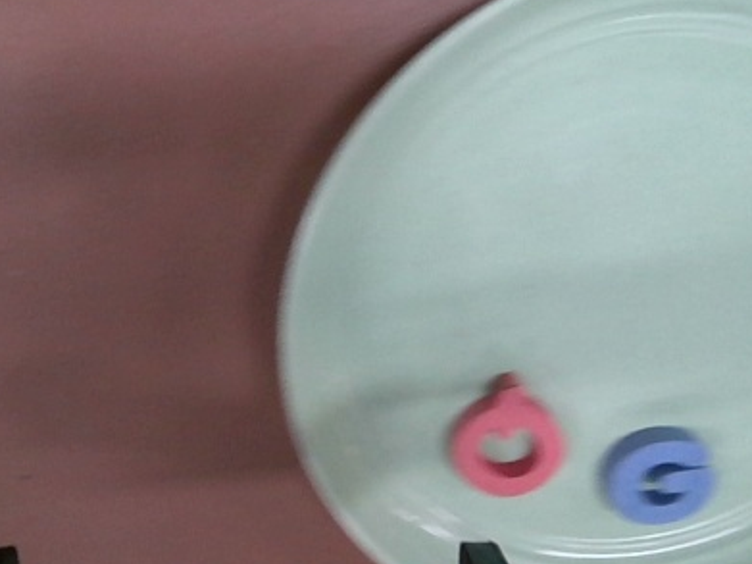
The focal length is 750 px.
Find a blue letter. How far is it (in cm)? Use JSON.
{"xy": [660, 468], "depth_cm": 22.6}
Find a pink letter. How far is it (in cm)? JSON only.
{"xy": [506, 449], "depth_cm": 22.9}
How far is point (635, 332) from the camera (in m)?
0.216
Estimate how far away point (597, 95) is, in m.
0.194
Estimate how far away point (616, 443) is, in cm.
22.7
